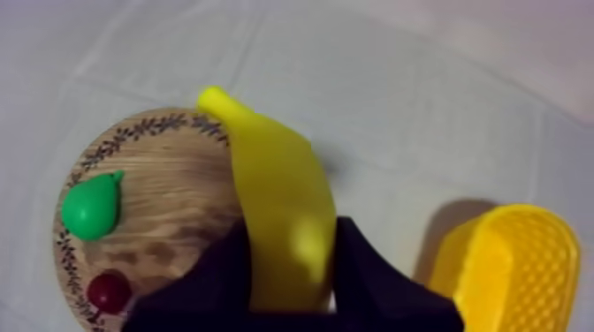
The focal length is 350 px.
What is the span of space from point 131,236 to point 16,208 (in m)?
0.192

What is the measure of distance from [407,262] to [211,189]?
23.8cm

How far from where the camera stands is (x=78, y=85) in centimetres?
38.2

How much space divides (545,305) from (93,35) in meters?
0.701

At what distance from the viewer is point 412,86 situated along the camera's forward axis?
1.395 ft

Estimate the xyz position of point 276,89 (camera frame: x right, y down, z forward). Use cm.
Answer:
(-3.7, -9.3, 40.4)

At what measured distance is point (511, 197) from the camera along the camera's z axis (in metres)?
0.410

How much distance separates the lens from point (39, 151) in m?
0.358

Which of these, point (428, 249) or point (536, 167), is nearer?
point (428, 249)

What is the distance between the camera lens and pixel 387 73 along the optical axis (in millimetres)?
425

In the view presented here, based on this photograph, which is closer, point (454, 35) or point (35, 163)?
point (35, 163)

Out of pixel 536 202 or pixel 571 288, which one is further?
pixel 536 202

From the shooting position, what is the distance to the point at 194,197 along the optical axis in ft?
1.202

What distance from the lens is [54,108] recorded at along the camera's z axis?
372 mm

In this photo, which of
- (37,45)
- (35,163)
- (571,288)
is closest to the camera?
(571,288)

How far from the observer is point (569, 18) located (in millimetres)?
313

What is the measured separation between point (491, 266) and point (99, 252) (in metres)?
0.486

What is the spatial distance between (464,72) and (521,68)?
0.315 ft

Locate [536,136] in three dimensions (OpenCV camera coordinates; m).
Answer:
(0.349, -0.047, 0.436)

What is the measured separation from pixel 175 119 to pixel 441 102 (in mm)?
335

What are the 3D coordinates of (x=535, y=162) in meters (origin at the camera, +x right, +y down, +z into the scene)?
(0.336, -0.006, 0.426)

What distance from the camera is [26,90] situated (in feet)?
1.222

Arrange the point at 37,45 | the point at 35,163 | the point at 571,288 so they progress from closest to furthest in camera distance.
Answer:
the point at 571,288, the point at 35,163, the point at 37,45
